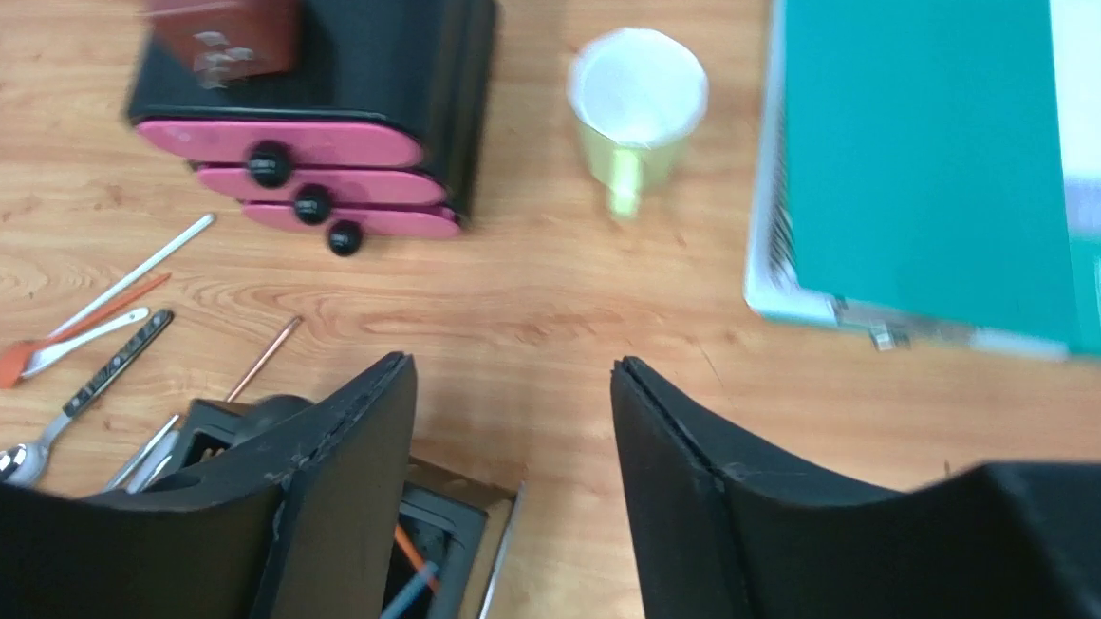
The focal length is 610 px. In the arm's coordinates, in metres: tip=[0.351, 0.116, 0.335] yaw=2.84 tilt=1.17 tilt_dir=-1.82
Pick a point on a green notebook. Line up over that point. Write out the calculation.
Green notebook: at (931, 150)
Where the gripper would land: (566, 433)
Offset right in the picture ≈ 0.262 m
Offset up in the picture ≈ 0.186 m
Picture right, in the arm's axes = (cos(yaw), sin(yaw)) = (cos(2.84), sin(2.84)) = (-0.955, 0.297)
Picture up, in the arm's axes = (-sin(yaw), cos(yaw)) = (-0.297, -0.955)
Move = offset right * picture right + offset up * picture up = 0.262 * (-0.955, 0.297) + 0.186 * (-0.297, -0.955) = (-0.305, -0.100) m
Goal = tip + move = (0.351, 0.116) + (-0.305, -0.100) = (0.046, 0.016) m
Distance to move = sqrt((-0.305)^2 + (-0.100)^2) = 0.321 m
Lined up before moving (within 0.02 m)? 0.321 >= 0.02, so no
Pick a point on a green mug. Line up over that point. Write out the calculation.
Green mug: at (636, 99)
Where the gripper would land: (566, 433)
Offset right in the picture ≈ 0.055 m
Offset up in the picture ≈ 0.199 m
Picture right, in the arm's axes = (cos(yaw), sin(yaw)) = (cos(2.84), sin(2.84)) = (-0.955, 0.297)
Picture up, in the arm's axes = (-sin(yaw), cos(yaw)) = (-0.297, -0.955)
Move = offset right * picture right + offset up * picture up = 0.055 * (-0.955, 0.297) + 0.199 * (-0.297, -0.955) = (-0.112, -0.174) m
Goal = tip + move = (0.351, 0.116) + (-0.112, -0.174) = (0.239, -0.058) m
Distance to move = sqrt((-0.112)^2 + (-0.174)^2) = 0.207 m
Lined up before moving (within 0.02 m)? 0.207 >= 0.02, so no
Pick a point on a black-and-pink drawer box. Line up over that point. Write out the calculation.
Black-and-pink drawer box: at (339, 78)
Where the gripper would land: (566, 433)
Offset right in the picture ≈ -0.116 m
Offset up in the picture ≈ 0.187 m
Picture right, in the arm's axes = (cos(yaw), sin(yaw)) = (cos(2.84), sin(2.84)) = (-0.955, 0.297)
Picture up, in the arm's axes = (-sin(yaw), cos(yaw)) = (-0.297, -0.955)
Move = offset right * picture right + offset up * picture up = -0.116 * (-0.955, 0.297) + 0.187 * (-0.297, -0.955) = (0.055, -0.213) m
Goal = tip + move = (0.351, 0.116) + (0.055, -0.213) = (0.406, -0.097) m
Distance to move = sqrt(0.055^2 + (-0.213)^2) = 0.220 m
Lined up before moving (within 0.02 m)? 0.220 >= 0.02, so no
